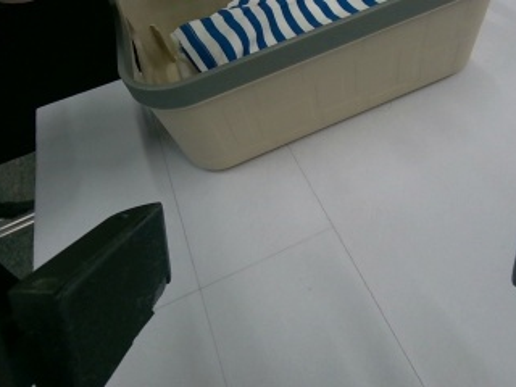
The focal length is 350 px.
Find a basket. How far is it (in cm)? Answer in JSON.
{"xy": [321, 73], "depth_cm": 22.1}
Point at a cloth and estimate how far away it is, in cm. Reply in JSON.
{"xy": [249, 28], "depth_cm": 29.8}
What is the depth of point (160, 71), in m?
0.320
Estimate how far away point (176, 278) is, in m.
0.222
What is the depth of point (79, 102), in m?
0.339
